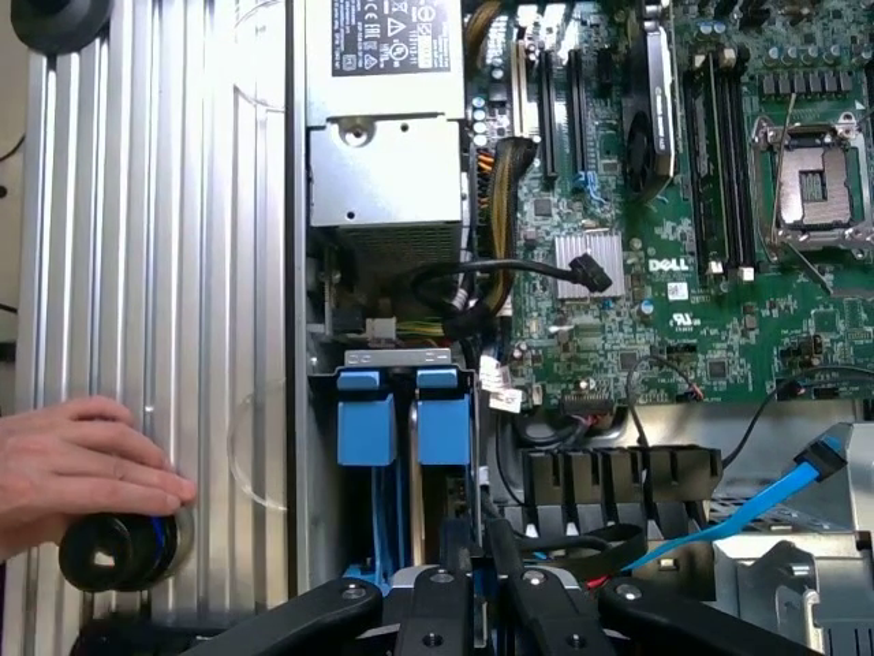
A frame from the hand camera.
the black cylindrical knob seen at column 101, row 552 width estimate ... 5 centimeters
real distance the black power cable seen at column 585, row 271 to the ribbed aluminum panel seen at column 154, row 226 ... 32 centimeters
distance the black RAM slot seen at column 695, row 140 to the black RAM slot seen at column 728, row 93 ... 4 centimeters
